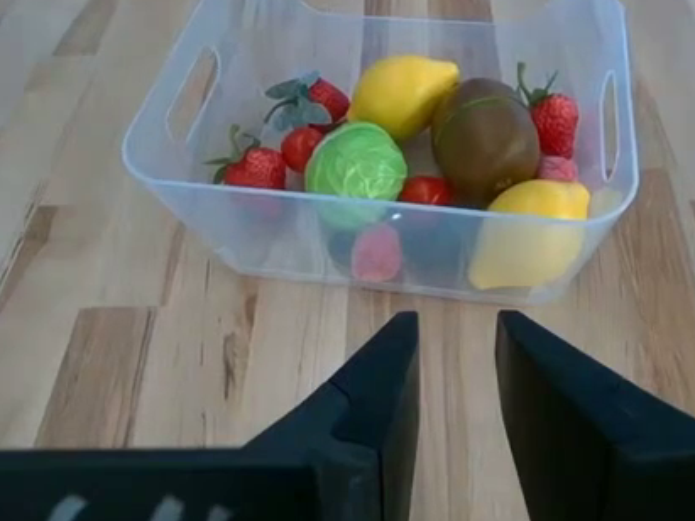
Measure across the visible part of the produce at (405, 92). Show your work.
True size ≈ 4.3 cm
Edges: (363, 74), (436, 106)
Size in pixels = √((436 - 363)² + (106 - 74)²) = 80 px
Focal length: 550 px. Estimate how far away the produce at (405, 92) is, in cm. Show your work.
Distance from the camera = focal length × true size / size in pixels = 550 × 4.3 / 80 = 29.6 cm
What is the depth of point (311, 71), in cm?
33.5
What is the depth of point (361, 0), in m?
0.390
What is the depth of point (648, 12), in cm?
37.3
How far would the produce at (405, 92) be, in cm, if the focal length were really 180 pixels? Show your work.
Distance from the camera = focal length × true size / size in pixels = 180 × 4.3 / 80 = 9.7 cm
